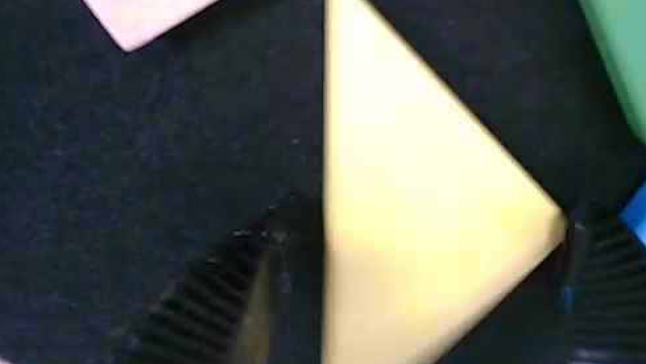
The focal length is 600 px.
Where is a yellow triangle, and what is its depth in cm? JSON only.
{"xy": [419, 239], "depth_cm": 11.2}
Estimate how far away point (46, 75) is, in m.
0.105
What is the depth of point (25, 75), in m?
0.105
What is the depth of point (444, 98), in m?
0.103
